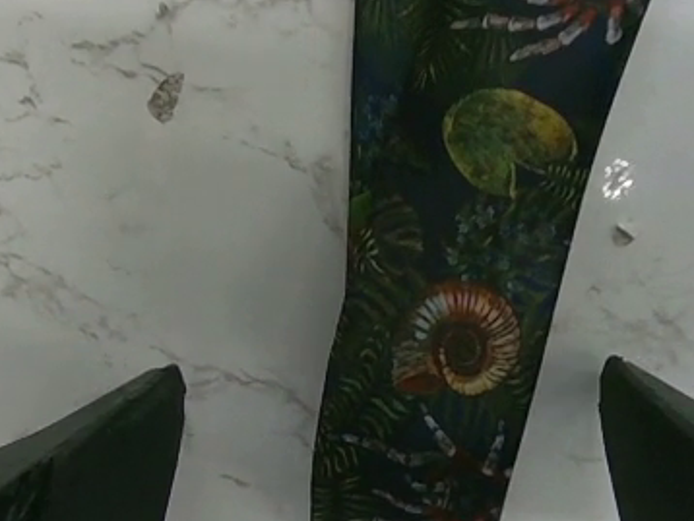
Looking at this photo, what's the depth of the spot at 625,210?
I'd say 14.2 centimeters.
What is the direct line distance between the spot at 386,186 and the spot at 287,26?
Roughly 3.7 centimeters in a straight line.
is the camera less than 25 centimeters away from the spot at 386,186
Yep.
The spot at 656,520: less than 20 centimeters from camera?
Yep.
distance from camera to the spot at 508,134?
It's about 13.0 centimeters away.
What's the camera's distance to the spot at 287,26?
I'd estimate 14.7 centimeters.
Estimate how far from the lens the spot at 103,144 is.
Around 16.2 centimeters.
